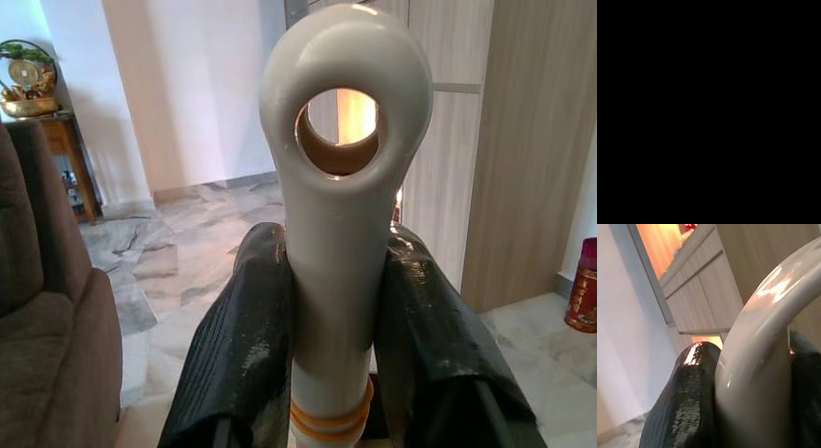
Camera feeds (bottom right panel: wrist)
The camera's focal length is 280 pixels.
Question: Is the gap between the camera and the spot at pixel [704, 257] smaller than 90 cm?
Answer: no

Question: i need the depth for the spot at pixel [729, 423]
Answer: 6.6 cm or so.

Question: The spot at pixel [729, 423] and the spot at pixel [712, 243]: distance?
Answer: About 113.4 cm.

